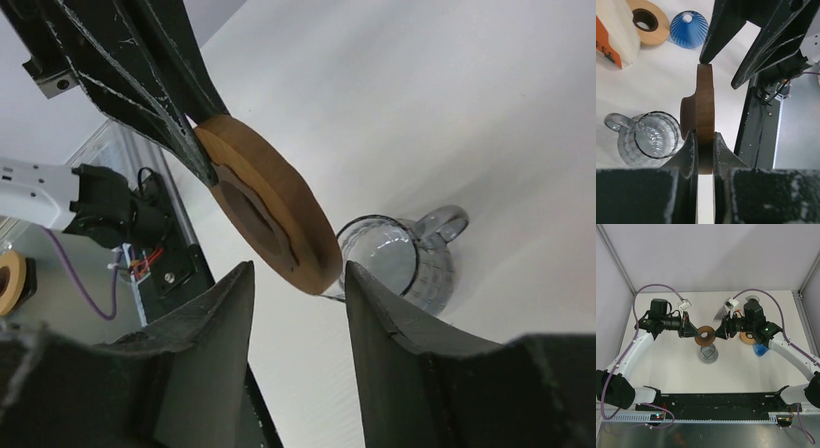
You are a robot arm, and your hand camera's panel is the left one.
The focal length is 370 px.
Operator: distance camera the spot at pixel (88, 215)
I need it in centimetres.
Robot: The spot at pixel (88, 215) sits about 42.6 cm away.
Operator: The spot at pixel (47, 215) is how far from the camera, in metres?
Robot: About 0.405 m.
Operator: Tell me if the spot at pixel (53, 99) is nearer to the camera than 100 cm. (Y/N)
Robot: Y
